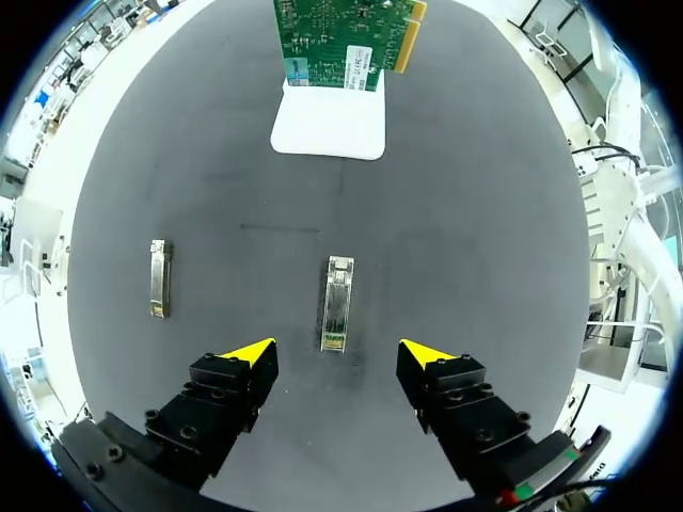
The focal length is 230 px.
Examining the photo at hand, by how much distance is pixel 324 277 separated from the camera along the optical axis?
0.453ft

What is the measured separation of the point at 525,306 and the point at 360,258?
15.3cm

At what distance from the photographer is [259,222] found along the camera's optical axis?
0.454ft

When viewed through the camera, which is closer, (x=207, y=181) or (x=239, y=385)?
(x=239, y=385)

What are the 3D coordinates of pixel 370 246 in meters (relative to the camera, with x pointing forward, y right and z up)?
(0.142, 0.017, 0.008)

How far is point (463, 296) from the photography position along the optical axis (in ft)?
0.466

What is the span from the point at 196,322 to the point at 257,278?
0.059 m

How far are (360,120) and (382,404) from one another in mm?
206

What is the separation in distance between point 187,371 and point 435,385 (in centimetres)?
16.9

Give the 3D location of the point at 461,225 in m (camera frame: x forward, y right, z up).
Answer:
(0.147, 0.086, 0.025)

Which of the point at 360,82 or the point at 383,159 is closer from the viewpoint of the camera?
the point at 360,82

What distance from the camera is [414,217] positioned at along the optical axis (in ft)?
0.475

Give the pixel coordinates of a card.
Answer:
(342,36)

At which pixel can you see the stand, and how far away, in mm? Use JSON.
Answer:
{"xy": [328, 124], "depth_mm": 142}

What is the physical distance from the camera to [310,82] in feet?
0.350

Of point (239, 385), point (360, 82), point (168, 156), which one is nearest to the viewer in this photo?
point (239, 385)

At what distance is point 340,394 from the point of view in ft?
0.431

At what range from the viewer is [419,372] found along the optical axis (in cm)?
7.6

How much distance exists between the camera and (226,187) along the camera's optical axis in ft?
0.455
